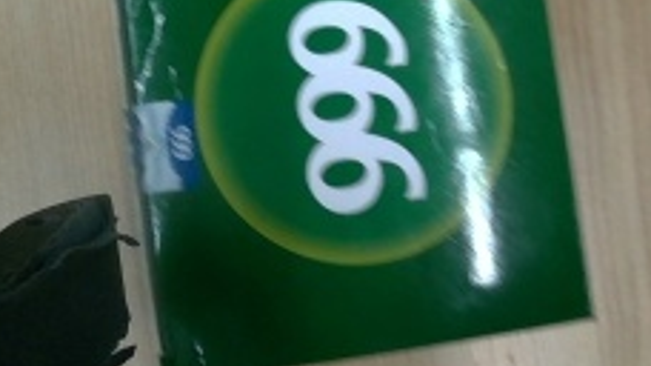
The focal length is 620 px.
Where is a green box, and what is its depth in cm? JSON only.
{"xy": [349, 144], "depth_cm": 10.6}
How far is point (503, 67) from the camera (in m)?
0.109
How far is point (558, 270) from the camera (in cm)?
10.8
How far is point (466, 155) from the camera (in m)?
0.108
